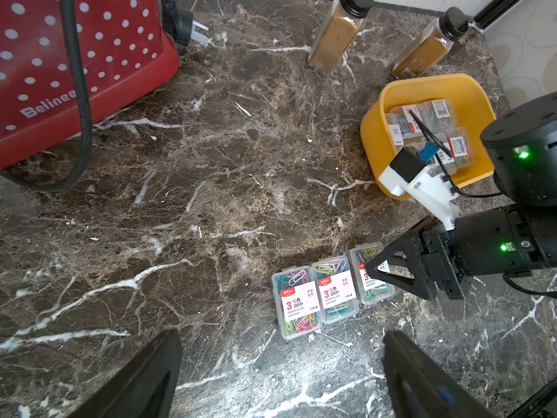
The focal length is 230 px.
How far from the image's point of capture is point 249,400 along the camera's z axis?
0.261 meters

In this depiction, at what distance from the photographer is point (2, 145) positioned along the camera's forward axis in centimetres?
20.7

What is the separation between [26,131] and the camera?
0.212 metres

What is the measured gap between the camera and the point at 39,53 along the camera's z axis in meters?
0.172

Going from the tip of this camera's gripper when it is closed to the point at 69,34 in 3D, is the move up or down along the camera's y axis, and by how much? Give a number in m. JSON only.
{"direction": "up", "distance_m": 0.148}

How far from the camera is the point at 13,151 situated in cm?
21.5

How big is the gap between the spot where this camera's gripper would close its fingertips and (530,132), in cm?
19.9

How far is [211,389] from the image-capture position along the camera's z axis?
0.252 meters

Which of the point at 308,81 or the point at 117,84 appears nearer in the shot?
the point at 117,84

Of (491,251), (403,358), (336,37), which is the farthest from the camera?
(336,37)

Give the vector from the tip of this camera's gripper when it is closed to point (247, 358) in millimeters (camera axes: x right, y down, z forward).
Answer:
(-36, 110, 173)

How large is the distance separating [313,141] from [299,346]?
26.1cm

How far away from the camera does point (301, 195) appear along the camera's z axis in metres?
0.327

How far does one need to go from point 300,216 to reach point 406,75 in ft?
1.052

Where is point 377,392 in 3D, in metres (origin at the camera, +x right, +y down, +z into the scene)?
(0.132, 0.229, 0.310)

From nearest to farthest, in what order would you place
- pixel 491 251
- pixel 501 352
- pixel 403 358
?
1. pixel 403 358
2. pixel 491 251
3. pixel 501 352

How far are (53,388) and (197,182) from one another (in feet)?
0.731

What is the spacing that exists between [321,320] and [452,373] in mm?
251

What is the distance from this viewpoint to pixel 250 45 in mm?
345

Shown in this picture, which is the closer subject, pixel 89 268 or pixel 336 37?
pixel 89 268

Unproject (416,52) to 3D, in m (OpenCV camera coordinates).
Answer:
(0.228, -0.241, 0.381)

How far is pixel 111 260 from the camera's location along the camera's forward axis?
0.245 meters

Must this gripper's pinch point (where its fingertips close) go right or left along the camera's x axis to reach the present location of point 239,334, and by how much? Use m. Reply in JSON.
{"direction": "left", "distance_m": 0.046}

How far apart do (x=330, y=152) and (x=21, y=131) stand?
0.341 m

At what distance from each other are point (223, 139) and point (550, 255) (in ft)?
1.096

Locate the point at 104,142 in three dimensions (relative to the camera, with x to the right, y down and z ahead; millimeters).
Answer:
(-194, -70, 263)

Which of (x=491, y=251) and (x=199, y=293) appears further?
(x=199, y=293)
